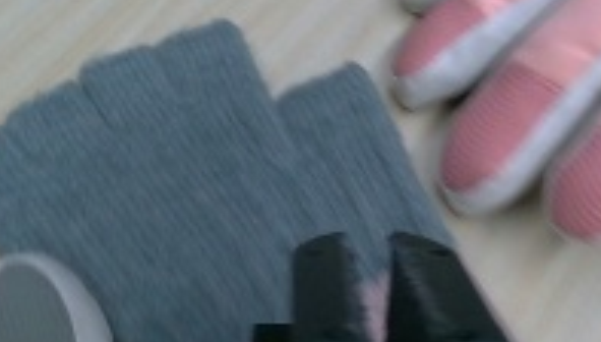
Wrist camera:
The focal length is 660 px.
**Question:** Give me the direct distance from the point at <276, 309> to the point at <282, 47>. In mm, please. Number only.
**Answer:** 88

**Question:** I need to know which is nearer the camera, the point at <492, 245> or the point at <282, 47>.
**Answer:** point at <492, 245>

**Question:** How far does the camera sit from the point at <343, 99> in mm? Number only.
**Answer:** 197

